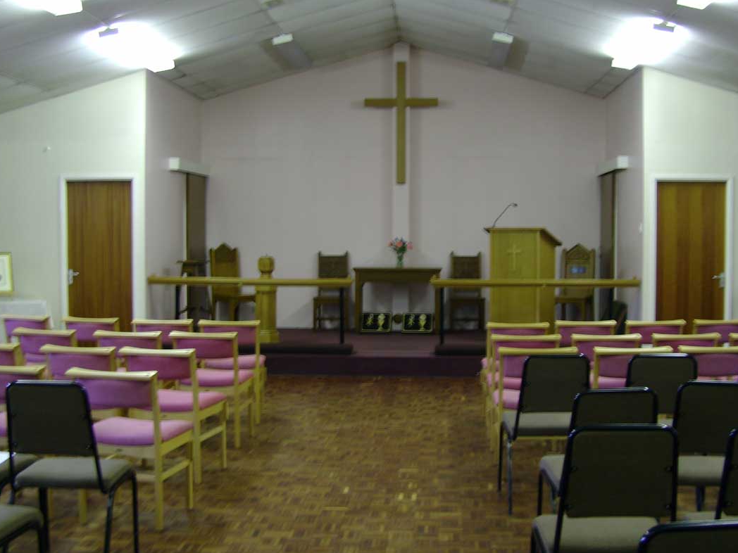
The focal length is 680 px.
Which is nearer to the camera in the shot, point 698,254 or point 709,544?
point 709,544

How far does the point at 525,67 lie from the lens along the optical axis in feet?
29.8

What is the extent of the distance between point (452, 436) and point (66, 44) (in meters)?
5.20

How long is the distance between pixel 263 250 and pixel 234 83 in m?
2.43

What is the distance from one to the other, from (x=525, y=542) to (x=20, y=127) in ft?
24.9

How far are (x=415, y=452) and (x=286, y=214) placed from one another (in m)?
6.12

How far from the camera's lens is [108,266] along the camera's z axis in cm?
809

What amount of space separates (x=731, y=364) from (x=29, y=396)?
3.61 metres

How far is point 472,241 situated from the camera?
9.79 meters

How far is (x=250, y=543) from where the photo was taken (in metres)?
3.12

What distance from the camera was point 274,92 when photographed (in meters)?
9.94

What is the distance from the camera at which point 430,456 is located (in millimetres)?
4355

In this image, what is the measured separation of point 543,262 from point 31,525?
6217mm

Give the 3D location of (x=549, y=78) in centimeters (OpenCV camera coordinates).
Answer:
(251, -275, 925)

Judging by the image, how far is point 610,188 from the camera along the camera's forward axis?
8.97 metres

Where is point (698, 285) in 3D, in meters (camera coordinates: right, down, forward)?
(3.81, 0.11, 7.73)

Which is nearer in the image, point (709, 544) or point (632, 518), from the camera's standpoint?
point (709, 544)

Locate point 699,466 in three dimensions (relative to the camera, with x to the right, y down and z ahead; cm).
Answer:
(138, 79, 282)

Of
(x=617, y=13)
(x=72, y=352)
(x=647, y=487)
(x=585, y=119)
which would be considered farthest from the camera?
(x=585, y=119)

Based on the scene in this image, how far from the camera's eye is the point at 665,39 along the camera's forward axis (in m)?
6.65

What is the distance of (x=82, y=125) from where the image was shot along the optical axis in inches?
316

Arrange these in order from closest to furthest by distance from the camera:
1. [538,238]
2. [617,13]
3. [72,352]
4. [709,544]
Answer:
[709,544]
[72,352]
[617,13]
[538,238]

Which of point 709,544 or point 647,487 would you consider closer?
point 709,544
